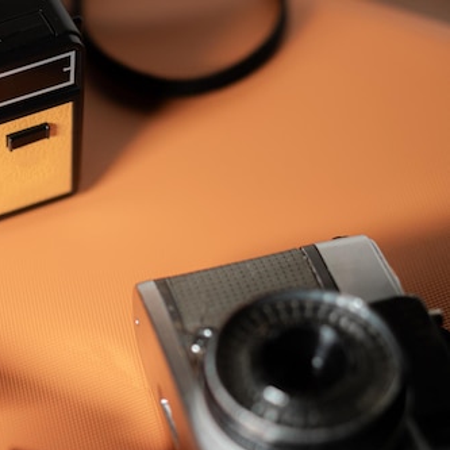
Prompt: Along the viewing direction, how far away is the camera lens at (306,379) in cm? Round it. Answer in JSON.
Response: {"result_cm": 49}

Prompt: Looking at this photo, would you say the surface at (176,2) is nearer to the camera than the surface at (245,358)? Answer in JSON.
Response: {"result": false}

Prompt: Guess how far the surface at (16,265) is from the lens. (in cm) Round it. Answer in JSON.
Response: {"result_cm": 60}

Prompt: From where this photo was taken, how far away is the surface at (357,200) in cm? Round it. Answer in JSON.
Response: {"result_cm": 61}

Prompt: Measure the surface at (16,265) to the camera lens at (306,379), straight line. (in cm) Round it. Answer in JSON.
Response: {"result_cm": 13}

